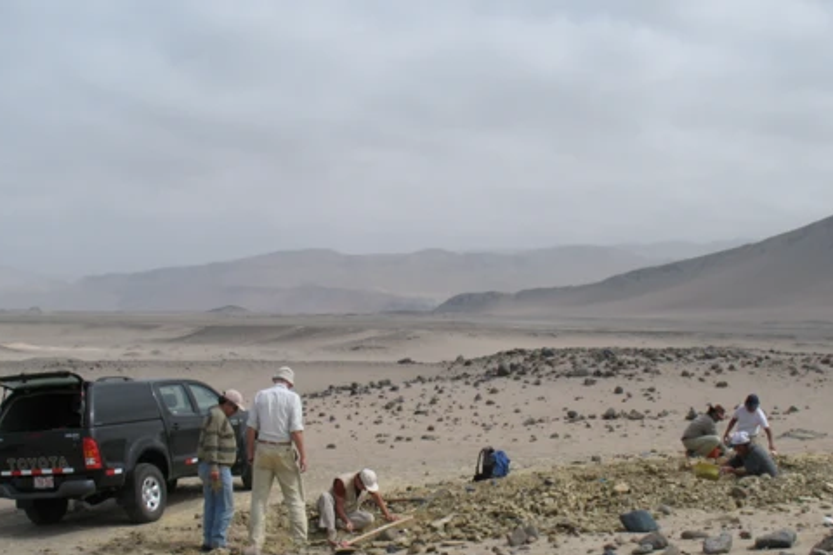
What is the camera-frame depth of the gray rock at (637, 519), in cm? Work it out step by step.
Edges: (619, 520), (656, 521)
True size parallel to the image plane ≈ 33.4 cm
Size in the image = √((656 − 619)² + (521 − 520)²) = 37 px
Focal length ≈ 1030 px
Depth = focal length × true size / size in the image = 1030 × 33.4 / 37 = 929.8 cm
